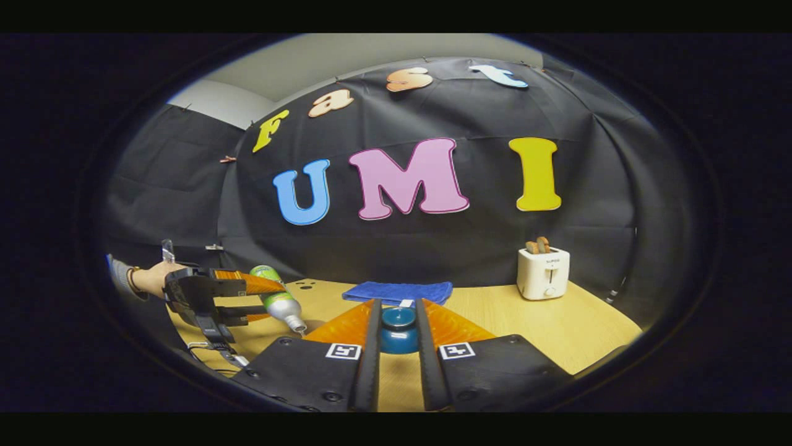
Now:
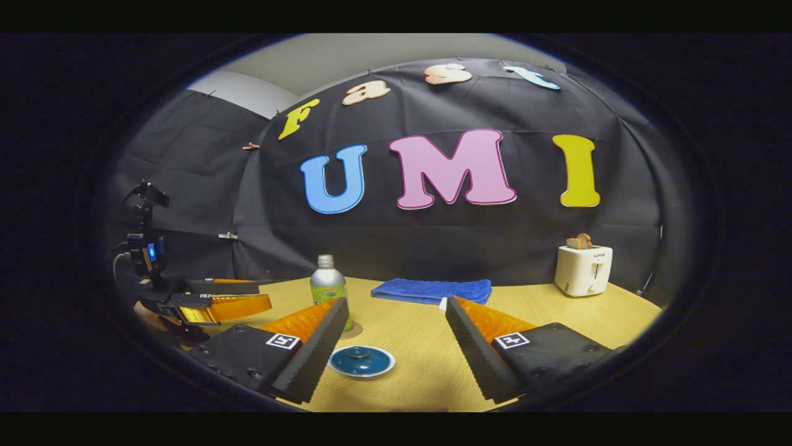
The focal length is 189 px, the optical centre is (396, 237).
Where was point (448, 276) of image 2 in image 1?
[415, 278]
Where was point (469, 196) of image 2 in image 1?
[423, 205]
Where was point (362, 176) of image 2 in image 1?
[327, 189]
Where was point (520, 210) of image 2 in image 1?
[476, 217]
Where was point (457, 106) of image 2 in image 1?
[414, 114]
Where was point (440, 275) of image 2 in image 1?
[408, 277]
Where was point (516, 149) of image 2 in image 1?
[470, 156]
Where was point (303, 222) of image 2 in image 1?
[280, 232]
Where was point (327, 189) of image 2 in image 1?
[297, 202]
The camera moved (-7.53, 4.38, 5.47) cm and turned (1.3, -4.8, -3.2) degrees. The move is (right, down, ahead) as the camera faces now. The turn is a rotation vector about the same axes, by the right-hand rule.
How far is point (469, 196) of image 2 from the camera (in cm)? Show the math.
Same point in image 1: (423, 205)
Lens distortion: too large to triangulate
Depth by eye: about 49.8 cm
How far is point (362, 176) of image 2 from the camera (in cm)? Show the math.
Same point in image 1: (327, 189)
Lens distortion: too large to triangulate
Depth by eye: about 64.0 cm
